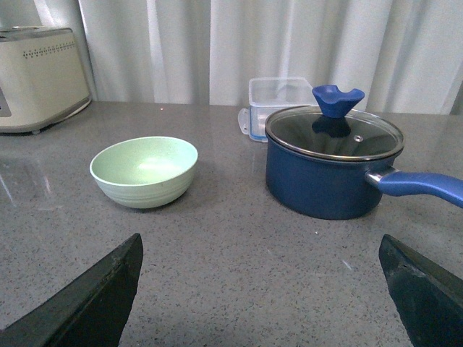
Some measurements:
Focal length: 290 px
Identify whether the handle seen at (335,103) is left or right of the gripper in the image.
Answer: right
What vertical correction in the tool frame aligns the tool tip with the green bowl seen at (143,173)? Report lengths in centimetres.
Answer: down 13.5 cm
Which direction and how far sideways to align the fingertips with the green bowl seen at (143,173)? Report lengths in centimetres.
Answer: left 13.7 cm
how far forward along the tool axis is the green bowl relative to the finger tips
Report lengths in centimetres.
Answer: 28.8 cm
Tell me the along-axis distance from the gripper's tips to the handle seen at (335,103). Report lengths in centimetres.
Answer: 24.6 cm
